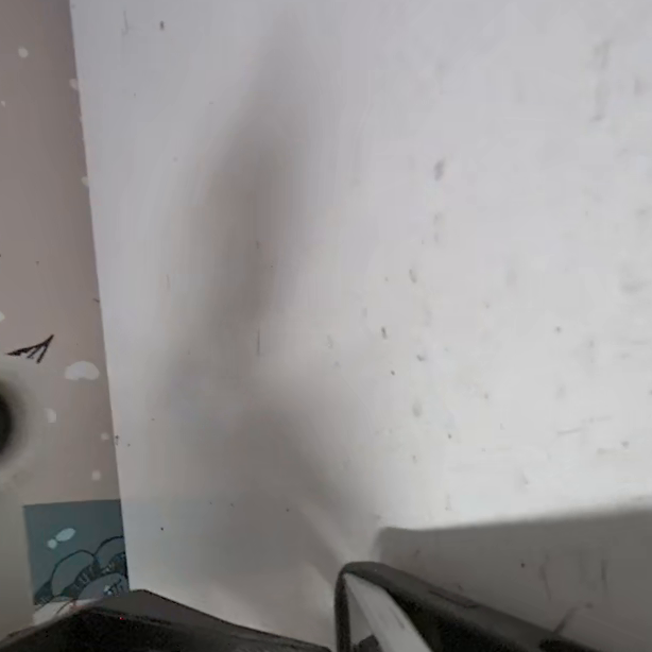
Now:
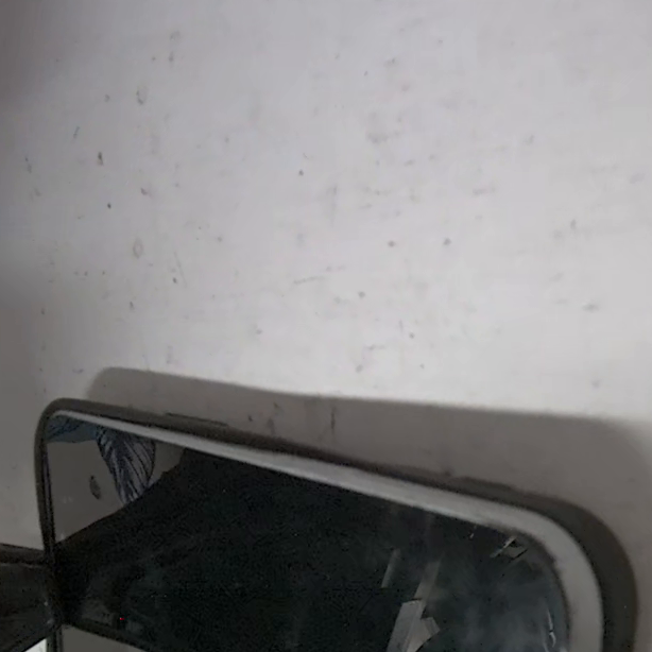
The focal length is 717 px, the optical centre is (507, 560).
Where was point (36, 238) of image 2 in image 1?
[338, 402]
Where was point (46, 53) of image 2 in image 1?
[339, 249]
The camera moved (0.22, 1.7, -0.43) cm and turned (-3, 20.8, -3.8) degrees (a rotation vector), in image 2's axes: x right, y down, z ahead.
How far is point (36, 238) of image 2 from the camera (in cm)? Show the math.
In image 1: (338, 402)
Lens distortion: small, but non-square pixels can throw off triangulation
Depth ~ 17.5 cm
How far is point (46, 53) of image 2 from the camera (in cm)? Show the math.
In image 1: (339, 249)
Lens distortion: small, but non-square pixels can throw off triangulation
Depth ~ 16.3 cm
